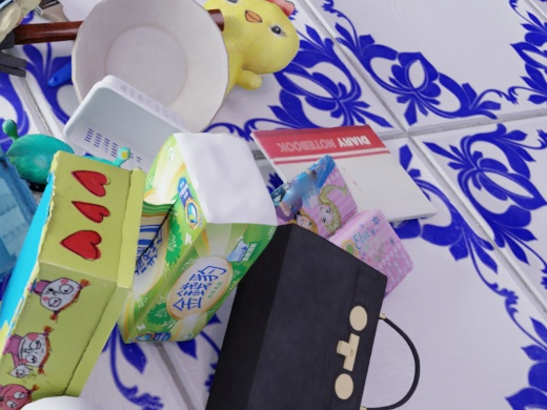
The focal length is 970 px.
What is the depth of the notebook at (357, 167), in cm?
114.8
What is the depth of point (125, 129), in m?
1.01
